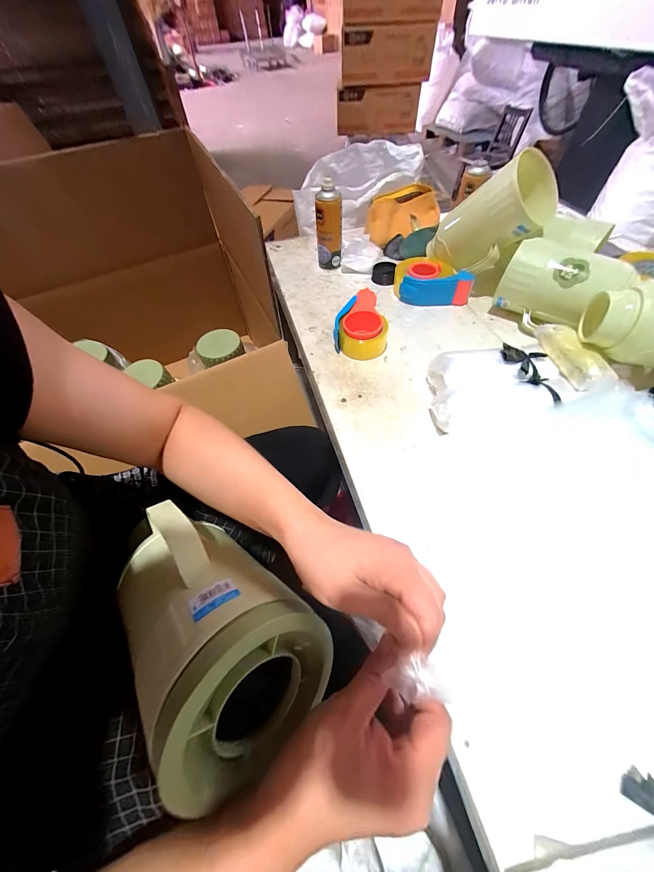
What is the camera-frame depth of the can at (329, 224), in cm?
75.7
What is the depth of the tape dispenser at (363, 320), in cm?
63.5
